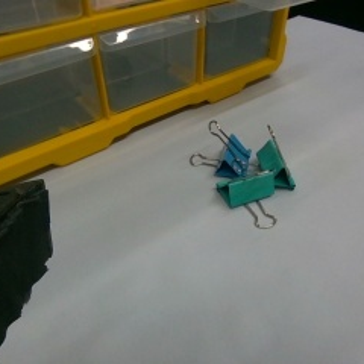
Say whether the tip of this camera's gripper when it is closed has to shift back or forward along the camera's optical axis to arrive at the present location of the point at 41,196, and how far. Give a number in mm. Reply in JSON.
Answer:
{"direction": "back", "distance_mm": 29}

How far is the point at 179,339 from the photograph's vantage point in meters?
0.196

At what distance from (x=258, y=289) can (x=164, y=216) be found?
91mm

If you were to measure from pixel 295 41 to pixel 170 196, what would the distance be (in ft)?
1.338

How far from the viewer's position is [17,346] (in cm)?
19.1

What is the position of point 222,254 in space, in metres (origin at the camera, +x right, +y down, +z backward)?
(0.029, 0.053, -0.241)

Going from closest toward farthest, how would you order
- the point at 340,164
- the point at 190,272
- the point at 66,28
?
the point at 190,272, the point at 66,28, the point at 340,164

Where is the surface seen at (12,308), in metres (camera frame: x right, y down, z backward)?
(-0.038, 0.028, -0.072)

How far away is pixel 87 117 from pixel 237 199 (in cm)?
16.3

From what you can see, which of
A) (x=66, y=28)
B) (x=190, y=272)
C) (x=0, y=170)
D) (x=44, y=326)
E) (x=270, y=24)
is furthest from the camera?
(x=270, y=24)

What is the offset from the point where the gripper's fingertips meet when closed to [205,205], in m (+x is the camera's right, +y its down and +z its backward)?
(0.011, 0.012, -0.162)

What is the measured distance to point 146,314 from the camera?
207mm

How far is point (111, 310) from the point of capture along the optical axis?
0.685 feet

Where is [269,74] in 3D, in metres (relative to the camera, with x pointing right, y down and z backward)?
(0.120, -0.147, -0.455)

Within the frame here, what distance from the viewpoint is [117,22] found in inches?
10.90

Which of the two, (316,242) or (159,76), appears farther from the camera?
(159,76)

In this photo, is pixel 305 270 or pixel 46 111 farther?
pixel 46 111

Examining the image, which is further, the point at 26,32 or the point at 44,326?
the point at 26,32

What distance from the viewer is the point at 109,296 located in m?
0.215

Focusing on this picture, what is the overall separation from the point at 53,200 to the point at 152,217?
0.087m

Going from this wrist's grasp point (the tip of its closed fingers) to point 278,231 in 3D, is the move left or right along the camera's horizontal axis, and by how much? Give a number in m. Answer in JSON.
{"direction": "right", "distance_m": 0.066}

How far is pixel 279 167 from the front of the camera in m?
0.275

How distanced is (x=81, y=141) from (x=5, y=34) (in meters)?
0.106

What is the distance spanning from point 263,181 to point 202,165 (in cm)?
6.4

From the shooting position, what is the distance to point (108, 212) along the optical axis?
26.9 cm

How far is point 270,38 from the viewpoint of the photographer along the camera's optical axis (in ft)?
1.369

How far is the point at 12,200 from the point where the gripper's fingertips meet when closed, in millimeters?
61
